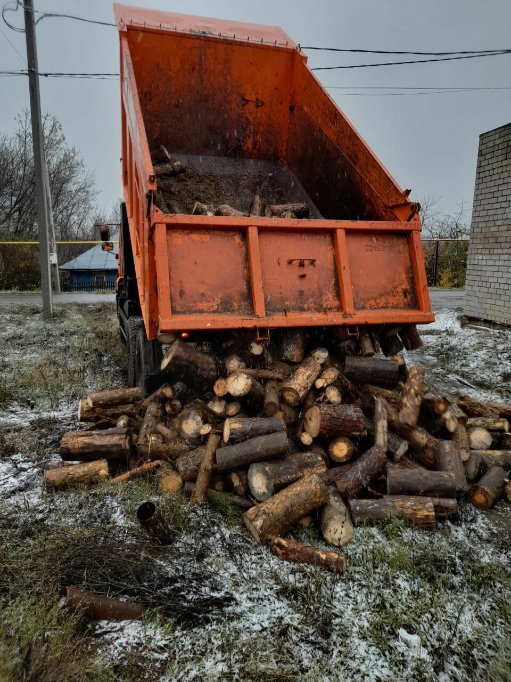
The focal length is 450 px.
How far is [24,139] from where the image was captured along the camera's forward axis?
26406mm

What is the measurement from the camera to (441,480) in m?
3.18

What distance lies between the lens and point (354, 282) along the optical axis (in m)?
3.87

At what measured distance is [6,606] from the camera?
2213mm

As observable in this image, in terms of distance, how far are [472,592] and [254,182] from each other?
5241 millimetres

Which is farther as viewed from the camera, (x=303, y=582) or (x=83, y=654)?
(x=303, y=582)

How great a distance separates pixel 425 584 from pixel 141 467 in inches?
82.1

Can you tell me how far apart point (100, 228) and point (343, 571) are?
616 centimetres

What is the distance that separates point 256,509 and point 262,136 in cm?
507

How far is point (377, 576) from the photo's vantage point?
252cm

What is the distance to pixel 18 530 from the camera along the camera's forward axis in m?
2.81

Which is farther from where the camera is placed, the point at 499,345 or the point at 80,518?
the point at 499,345

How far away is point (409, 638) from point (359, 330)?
2.36m

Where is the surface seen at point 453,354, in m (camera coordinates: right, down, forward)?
(3.26, 0.22, 7.47)

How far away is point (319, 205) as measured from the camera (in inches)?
226

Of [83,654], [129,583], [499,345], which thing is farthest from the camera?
[499,345]

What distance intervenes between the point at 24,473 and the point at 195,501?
4.79 ft

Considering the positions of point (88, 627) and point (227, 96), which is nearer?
point (88, 627)

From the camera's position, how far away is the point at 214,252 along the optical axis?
11.8 feet

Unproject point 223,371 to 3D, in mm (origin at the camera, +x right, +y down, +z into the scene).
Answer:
(-265, 252, 3811)

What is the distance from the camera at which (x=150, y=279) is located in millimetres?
3721

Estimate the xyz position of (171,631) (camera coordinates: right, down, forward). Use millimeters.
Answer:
(-389, 1347, 2109)

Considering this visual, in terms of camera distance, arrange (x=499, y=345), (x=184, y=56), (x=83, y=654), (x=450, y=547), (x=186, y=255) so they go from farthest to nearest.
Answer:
(x=499, y=345), (x=184, y=56), (x=186, y=255), (x=450, y=547), (x=83, y=654)
